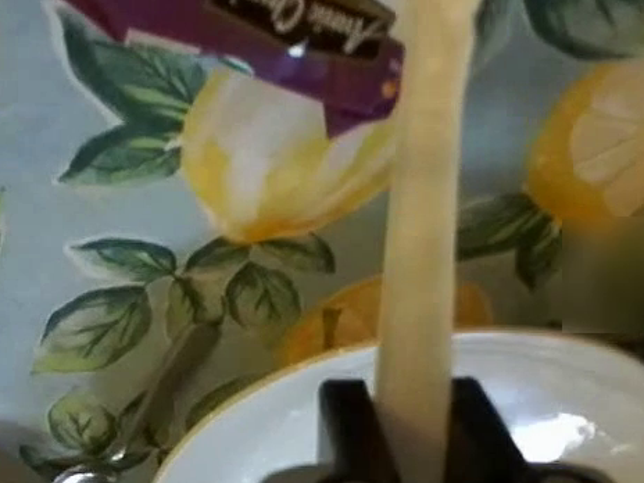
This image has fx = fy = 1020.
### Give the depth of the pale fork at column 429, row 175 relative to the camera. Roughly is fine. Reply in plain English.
Relative to the camera, the pale fork at column 429, row 175 sits at a depth of 15 centimetres.

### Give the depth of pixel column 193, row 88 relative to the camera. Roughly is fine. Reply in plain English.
Relative to the camera, pixel column 193, row 88 sits at a depth of 29 centimetres.

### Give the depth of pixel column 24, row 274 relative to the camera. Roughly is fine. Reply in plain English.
Relative to the camera, pixel column 24, row 274 sits at a depth of 32 centimetres.

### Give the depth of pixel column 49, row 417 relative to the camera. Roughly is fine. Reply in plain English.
Relative to the camera, pixel column 49, row 417 sits at a depth of 37 centimetres.

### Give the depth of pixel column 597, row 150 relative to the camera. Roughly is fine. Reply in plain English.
Relative to the camera, pixel column 597, row 150 sits at a depth of 34 centimetres.

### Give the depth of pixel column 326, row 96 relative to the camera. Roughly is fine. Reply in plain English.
Relative to the camera, pixel column 326, row 96 sits at a depth of 24 centimetres.

